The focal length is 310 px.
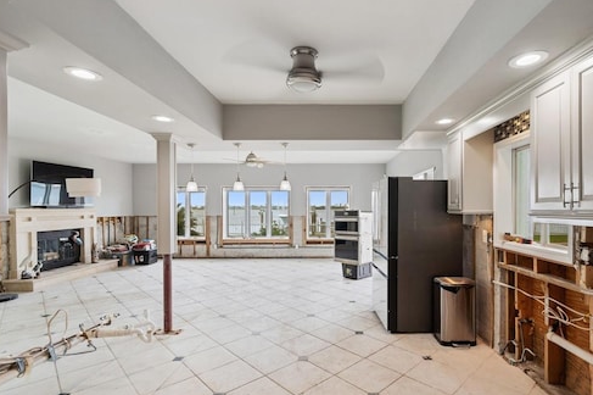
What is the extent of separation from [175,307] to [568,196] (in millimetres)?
5011

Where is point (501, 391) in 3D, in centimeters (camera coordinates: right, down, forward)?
(168, 159, 225)

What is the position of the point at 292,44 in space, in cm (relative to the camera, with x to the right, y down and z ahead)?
(-1, -122, 252)

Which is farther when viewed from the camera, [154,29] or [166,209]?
[166,209]

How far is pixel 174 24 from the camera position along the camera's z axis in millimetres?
2360

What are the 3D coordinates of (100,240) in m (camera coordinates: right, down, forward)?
(-5.10, 1.18, 8.72)

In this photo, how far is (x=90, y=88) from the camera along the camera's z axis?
2.50m

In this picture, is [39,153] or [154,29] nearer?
[154,29]

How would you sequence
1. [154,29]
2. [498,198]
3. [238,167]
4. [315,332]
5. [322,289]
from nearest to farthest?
[154,29], [498,198], [315,332], [322,289], [238,167]

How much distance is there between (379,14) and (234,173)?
25.7 feet

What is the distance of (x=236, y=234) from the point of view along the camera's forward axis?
961 centimetres

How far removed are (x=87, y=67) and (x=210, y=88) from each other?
1.53m

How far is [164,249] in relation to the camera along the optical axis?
12.8 ft

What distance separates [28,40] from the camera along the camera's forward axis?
186 centimetres

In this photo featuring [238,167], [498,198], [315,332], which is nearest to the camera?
[498,198]

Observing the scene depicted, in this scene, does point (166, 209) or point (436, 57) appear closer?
point (436, 57)

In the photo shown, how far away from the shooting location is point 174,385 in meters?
2.69

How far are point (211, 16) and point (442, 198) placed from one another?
296cm

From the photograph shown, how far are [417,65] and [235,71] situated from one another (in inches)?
67.6

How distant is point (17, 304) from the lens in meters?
5.42

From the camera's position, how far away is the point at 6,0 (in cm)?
157

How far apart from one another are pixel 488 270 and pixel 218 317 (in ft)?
11.5

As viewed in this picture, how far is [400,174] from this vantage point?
6857 millimetres
